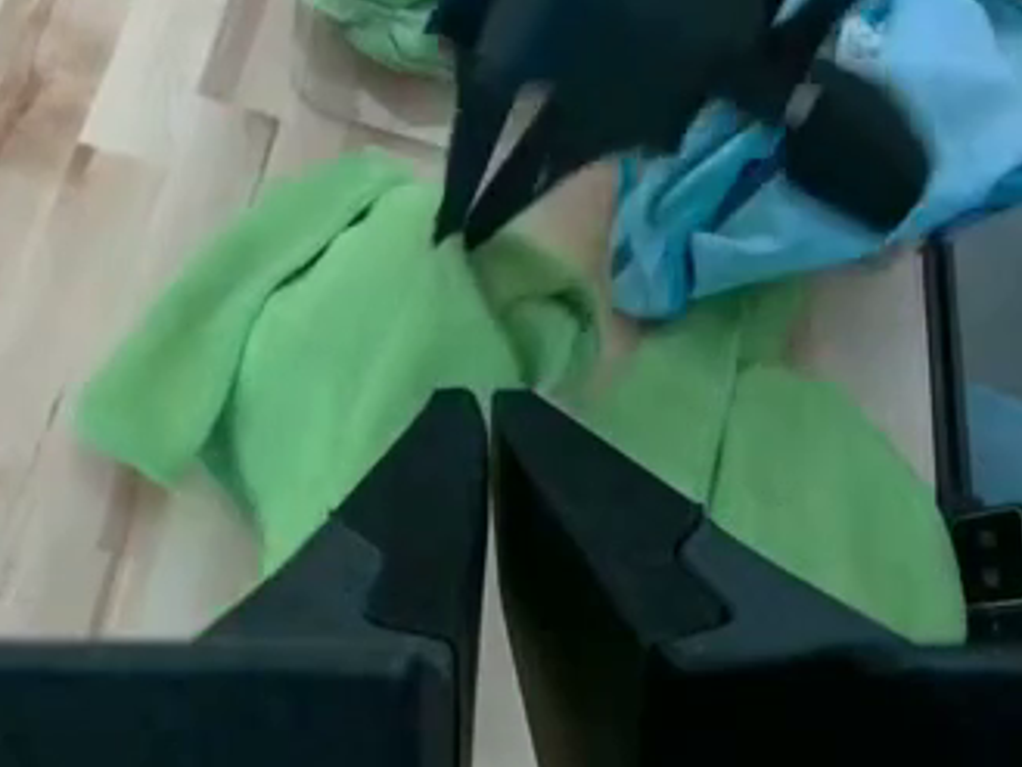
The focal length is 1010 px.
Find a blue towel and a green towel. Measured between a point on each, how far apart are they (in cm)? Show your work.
Blue towel: pixel (716, 231), depth: about 45.5 cm
Green towel: pixel (330, 318), depth: about 41.6 cm
Difference across the image: about 17.6 cm
Depth difference = 45.5 - 41.6 = 3.9 cm
Total distance = sqrt(difference across the image^2 + depth difference^2) = sqrt(17.6^2 + 3.9^2) = 18.0 cm
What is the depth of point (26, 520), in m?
0.40
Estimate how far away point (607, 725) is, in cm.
6.7
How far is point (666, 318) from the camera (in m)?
0.48
